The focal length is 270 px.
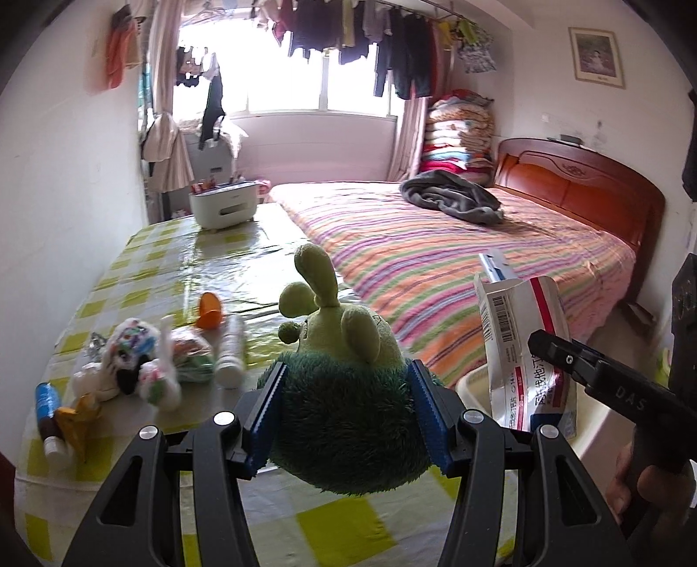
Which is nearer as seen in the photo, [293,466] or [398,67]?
[293,466]

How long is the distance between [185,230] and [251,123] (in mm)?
1999

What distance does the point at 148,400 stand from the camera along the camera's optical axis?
17.5cm

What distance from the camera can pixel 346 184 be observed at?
4.640ft

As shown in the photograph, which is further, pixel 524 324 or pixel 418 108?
pixel 418 108

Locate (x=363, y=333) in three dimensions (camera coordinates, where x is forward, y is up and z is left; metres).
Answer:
(0.107, -0.020, -0.006)

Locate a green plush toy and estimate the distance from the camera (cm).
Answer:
(344, 381), 10.2 cm

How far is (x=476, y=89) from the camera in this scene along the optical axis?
221.5 centimetres

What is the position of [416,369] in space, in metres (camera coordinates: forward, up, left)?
(0.107, -0.036, -0.029)

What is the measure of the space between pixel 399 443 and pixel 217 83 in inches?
82.99

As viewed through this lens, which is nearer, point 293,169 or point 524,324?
point 524,324

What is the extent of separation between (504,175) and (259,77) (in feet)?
8.311

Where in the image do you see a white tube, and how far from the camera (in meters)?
(230,350), 0.259 meters

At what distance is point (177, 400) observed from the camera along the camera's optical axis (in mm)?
196

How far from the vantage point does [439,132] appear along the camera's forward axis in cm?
238.9

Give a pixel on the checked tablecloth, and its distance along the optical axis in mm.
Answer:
[143,280], 450 mm

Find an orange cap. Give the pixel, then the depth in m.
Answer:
[210, 311], 0.314 m

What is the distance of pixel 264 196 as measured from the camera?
205.5 cm

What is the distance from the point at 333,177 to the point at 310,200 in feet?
6.062

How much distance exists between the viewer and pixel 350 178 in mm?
2804

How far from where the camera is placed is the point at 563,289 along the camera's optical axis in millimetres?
498
